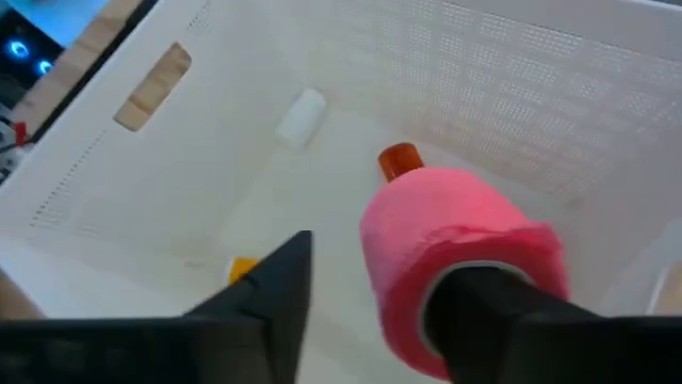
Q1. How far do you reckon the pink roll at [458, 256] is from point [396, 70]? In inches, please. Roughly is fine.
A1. 11 inches

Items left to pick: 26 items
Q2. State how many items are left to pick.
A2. 26 items

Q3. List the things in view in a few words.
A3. White bin, pink roll, orange-brown cylinder, white cylinder, yellow object, black gripper

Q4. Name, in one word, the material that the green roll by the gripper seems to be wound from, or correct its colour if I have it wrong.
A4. Pink

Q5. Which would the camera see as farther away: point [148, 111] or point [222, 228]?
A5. point [222, 228]

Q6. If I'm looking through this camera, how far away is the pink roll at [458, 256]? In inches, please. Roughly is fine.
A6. 3 inches

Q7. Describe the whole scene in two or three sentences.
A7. A black gripper is reaching into a white plastic bin with perforated sides, with one jaw at the open end of a pink roll. An orange-brown cylinder, a white cylindrical object and something yellow are also in the bin. Part of a wooden surface and some blue lights can be seen outside it.

